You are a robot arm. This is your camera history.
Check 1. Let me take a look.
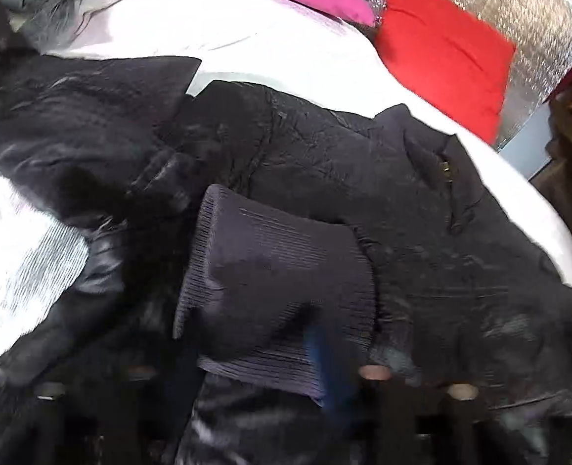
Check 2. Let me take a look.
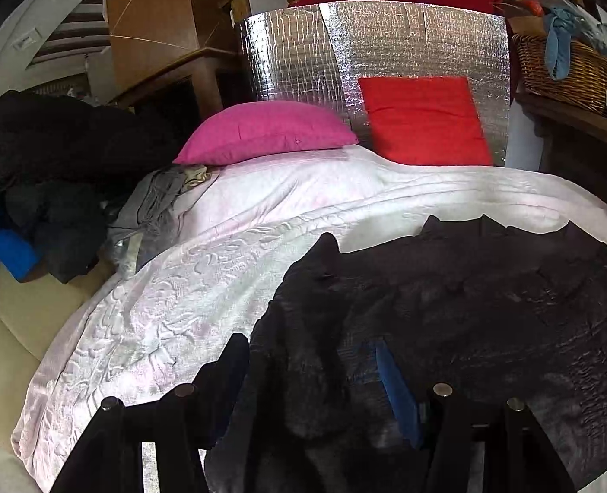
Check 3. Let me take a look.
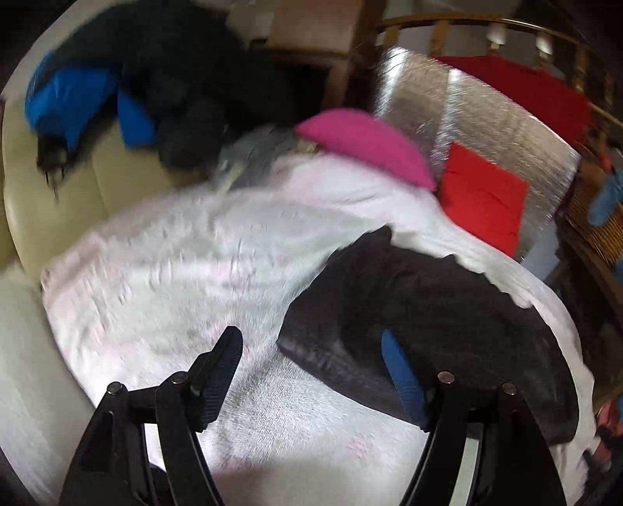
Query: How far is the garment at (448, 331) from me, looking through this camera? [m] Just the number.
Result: 0.276
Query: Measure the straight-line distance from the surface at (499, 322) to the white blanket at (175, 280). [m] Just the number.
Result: 0.539
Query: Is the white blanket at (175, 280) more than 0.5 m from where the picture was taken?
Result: No
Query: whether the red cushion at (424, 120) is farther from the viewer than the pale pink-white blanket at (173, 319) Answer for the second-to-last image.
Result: Yes
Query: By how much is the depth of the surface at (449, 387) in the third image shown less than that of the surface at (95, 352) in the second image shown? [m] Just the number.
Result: 0.234
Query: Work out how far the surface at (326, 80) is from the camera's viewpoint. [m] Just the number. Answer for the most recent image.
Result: 0.684
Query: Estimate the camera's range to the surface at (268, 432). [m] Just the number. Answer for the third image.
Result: 0.198
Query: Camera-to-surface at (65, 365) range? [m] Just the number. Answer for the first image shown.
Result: 0.094
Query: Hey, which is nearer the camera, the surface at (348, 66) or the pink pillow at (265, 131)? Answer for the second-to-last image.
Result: pink pillow at (265, 131)
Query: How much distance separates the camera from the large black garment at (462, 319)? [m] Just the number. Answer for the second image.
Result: 0.176
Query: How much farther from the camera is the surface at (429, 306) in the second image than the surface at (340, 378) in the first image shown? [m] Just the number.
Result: 0.130
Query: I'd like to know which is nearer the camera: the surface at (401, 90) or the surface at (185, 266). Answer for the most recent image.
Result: surface at (185, 266)
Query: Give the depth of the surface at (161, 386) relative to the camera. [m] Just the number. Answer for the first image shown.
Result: 0.067
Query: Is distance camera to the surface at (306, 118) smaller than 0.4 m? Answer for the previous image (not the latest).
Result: No
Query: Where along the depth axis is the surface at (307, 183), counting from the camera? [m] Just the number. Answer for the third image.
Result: 0.614
